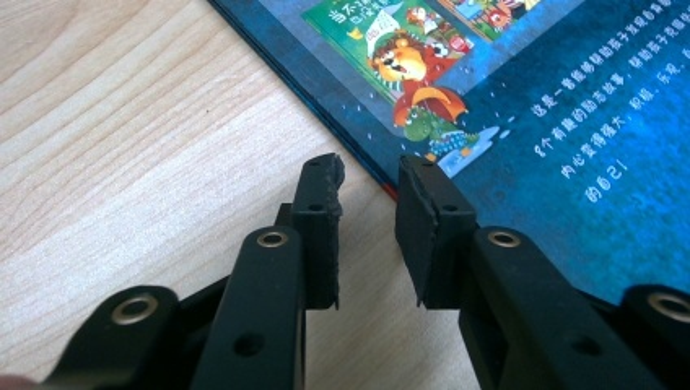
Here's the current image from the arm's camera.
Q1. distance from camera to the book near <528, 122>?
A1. 115 mm.

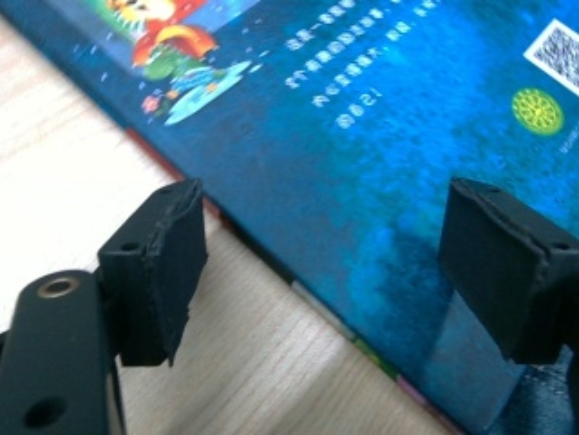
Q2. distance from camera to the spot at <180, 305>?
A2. 76 mm.

